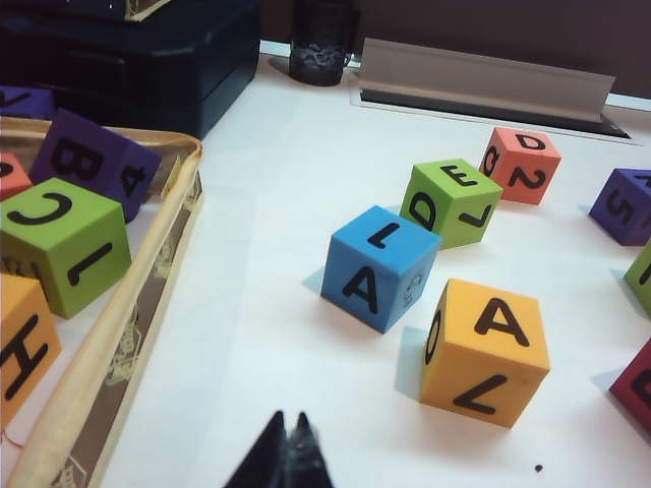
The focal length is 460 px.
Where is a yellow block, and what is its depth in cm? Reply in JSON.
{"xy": [483, 350], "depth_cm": 21.8}
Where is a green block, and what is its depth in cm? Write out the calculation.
Location: (451, 201)
Endpoints: (411, 174), (486, 229)
Size in pixels = √((486 - 411)² + (229 - 174)²) = 93 px
Actual size ≈ 7.4 cm
Distance from the camera = focal length × actual size / size in pixels = 460 × 7.4 / 93 = 36.6 cm
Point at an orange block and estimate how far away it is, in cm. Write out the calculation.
Location: (519, 163)
Endpoints: (506, 201), (531, 131)
Size in pixels = √((531 - 506)² + (201 - 131)²) = 74 px
Actual size ≈ 7.3 cm
Distance from the camera = focal length × actual size / size in pixels = 460 × 7.3 / 74 = 45.4 cm
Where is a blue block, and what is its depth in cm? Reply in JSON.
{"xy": [378, 267], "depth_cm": 26.2}
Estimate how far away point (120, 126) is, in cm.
40.1
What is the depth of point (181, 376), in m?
0.241
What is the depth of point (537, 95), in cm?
68.3
